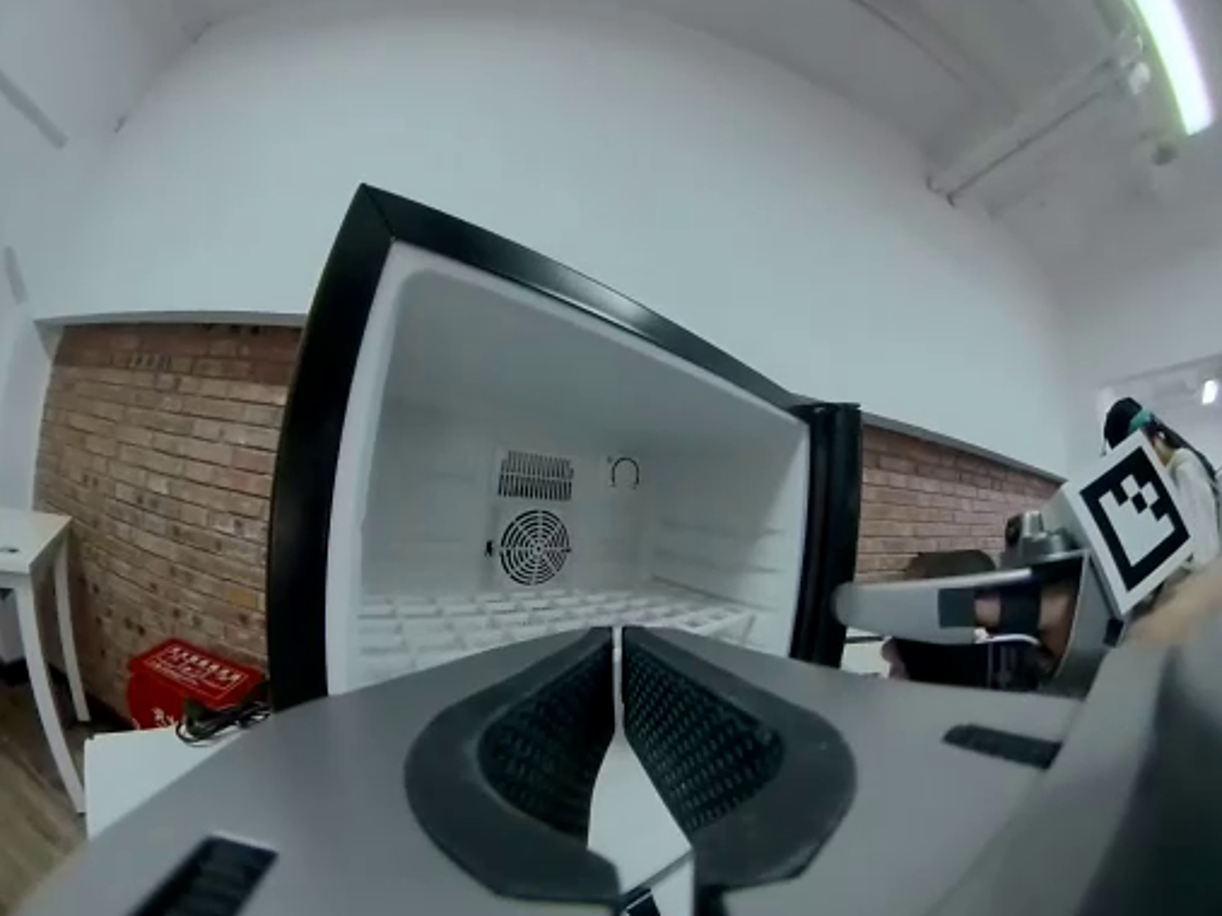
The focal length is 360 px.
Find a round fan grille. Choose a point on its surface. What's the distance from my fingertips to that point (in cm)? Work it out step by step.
Where the fingertips would meet: at (641, 622), depth ≈ 11.0 cm
Round fan grille: at (538, 545), depth ≈ 37.1 cm
Forward = object depth − fingertip depth = 37.1 − 11.0 = 26.1 cm
Right of the fingertips ≈ -9.0 cm
Down from the fingertips ≈ 4.2 cm
Straight-line distance = √(forward² + right² + down²) = √(26.1² + (-9.0)² + 4.2²) = 27.9 cm
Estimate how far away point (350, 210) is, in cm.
10.6
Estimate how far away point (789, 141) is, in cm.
100.8
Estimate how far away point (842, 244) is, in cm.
100.1
